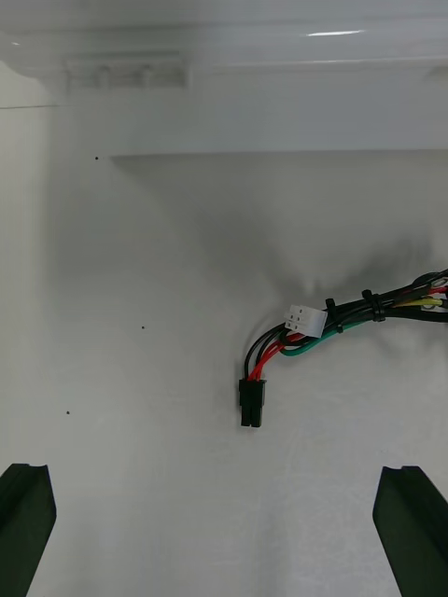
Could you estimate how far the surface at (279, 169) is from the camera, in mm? 226 mm
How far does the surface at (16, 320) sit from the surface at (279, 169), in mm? 187 mm
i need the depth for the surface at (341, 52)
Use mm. 129 mm
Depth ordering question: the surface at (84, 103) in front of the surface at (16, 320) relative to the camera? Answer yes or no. yes
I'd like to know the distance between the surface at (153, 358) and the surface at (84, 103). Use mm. 137 mm
